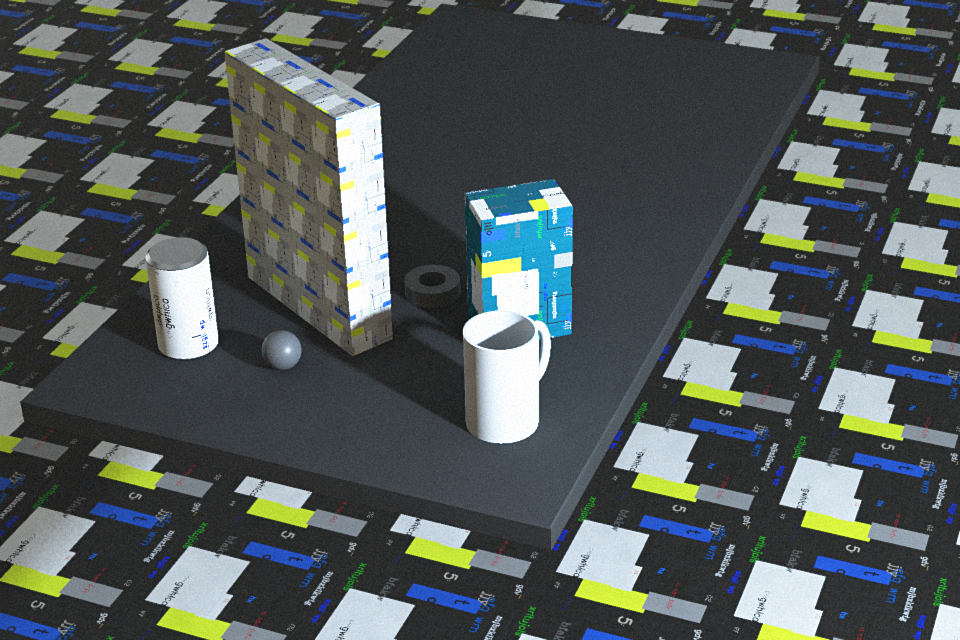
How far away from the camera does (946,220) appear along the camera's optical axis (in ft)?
11.941

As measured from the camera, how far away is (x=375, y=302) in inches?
74.85

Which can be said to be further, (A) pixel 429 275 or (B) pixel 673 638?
(B) pixel 673 638

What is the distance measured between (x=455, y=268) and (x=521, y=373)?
1.166 ft

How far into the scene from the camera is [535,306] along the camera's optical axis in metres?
1.909

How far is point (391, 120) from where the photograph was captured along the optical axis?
239.9 centimetres

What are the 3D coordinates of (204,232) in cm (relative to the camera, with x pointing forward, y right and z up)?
(215.1, -33.8, 10.7)

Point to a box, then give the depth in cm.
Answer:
[521,253], 186.8 cm

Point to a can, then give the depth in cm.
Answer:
(182, 298), 186.8 cm

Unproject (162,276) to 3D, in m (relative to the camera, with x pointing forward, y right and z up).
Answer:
(1.854, -0.336, 0.046)

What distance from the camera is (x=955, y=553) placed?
275.8 cm

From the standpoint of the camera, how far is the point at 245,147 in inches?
76.51

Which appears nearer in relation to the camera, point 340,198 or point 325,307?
point 340,198

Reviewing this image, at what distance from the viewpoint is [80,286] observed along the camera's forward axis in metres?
3.488

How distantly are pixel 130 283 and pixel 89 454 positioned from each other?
1.847 ft

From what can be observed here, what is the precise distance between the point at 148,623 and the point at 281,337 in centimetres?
94.8

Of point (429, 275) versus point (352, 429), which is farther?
point (429, 275)

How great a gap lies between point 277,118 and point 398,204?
36.7 centimetres

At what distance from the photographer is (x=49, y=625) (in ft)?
8.729
